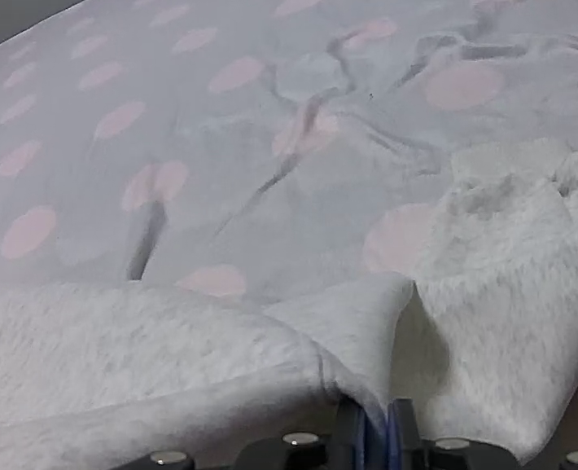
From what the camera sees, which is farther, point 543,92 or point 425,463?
point 543,92

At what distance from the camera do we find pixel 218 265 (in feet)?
1.362

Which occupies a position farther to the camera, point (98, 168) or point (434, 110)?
point (98, 168)

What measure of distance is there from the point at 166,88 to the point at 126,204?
0.217 metres

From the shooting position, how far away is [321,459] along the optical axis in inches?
3.92

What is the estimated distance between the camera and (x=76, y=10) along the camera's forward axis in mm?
1242

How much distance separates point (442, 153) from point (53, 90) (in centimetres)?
65.8

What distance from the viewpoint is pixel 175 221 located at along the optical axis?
0.475 meters

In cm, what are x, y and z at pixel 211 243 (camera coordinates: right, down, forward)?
(-5.7, 0.6, 43.7)

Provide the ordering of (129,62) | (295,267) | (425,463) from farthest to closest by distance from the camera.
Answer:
(129,62), (295,267), (425,463)

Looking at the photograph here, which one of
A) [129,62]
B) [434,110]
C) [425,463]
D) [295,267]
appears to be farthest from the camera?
[129,62]

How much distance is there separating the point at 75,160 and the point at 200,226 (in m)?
0.252

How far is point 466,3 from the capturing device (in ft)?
1.973

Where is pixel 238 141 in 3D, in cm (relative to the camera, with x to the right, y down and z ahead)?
(-4.6, -8.3, 53.1)

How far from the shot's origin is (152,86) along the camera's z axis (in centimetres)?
70.7

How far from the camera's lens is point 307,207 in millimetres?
430

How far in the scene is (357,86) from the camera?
53.5cm

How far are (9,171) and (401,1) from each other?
0.512m

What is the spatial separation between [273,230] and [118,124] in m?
0.321

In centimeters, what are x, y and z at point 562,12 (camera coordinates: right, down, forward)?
(26.5, -22.7, 52.8)

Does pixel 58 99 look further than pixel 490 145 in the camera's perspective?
Yes

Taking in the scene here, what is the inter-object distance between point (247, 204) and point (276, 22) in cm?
36.1

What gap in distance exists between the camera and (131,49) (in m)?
0.855
